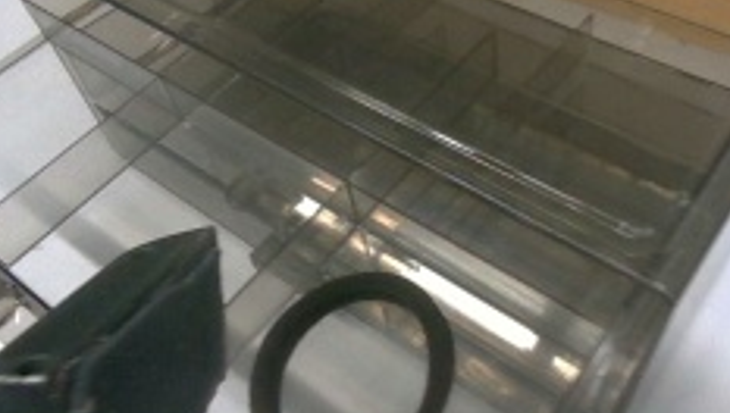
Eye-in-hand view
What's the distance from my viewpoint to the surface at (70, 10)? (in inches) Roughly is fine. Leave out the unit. 9
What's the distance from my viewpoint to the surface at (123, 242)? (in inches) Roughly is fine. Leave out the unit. 11
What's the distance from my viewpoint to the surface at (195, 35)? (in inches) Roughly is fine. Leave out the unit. 7
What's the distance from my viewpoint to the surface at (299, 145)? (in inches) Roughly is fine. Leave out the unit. 8
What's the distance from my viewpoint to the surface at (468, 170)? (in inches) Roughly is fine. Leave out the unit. 6
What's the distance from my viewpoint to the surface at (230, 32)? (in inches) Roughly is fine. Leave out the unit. 7
